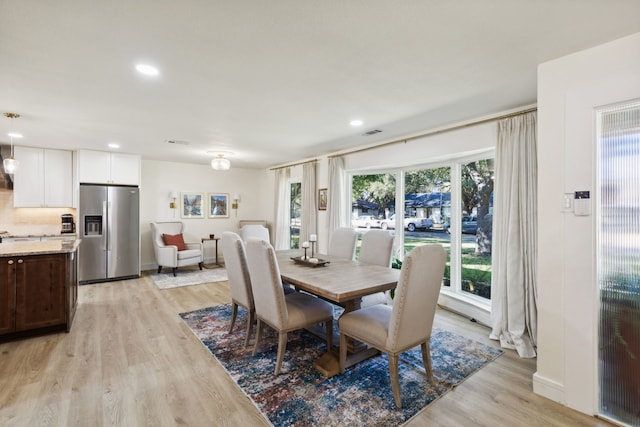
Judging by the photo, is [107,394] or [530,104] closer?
[107,394]

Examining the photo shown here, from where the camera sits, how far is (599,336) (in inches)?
75.4

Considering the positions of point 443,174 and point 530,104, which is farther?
point 443,174

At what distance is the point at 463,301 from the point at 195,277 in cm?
464

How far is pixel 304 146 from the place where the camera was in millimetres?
4824

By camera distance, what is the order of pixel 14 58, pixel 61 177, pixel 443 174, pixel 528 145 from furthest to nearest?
pixel 61 177
pixel 443 174
pixel 528 145
pixel 14 58

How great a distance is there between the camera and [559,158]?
2074 millimetres

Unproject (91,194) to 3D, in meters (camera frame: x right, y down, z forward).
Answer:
(-4.00, -0.33, 5.11)

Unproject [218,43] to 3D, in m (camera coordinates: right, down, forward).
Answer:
(-0.64, -1.08, 1.85)

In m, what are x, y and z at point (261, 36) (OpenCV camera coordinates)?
(-0.36, -1.08, 1.78)

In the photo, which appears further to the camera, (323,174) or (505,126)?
(323,174)

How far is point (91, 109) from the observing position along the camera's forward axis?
307 centimetres

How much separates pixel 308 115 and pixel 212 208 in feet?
15.4

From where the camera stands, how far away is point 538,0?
147cm

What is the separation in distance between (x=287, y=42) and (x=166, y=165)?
18.5 feet

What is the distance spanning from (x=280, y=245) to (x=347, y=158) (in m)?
2.69

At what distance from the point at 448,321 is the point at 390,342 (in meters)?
1.87

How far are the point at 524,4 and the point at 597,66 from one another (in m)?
0.88

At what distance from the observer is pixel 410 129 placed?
3805 millimetres

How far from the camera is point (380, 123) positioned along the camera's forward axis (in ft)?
11.6

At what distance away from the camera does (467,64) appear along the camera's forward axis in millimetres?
2100

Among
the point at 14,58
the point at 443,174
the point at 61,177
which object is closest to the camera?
the point at 14,58

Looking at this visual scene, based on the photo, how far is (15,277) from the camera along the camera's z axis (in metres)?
2.91
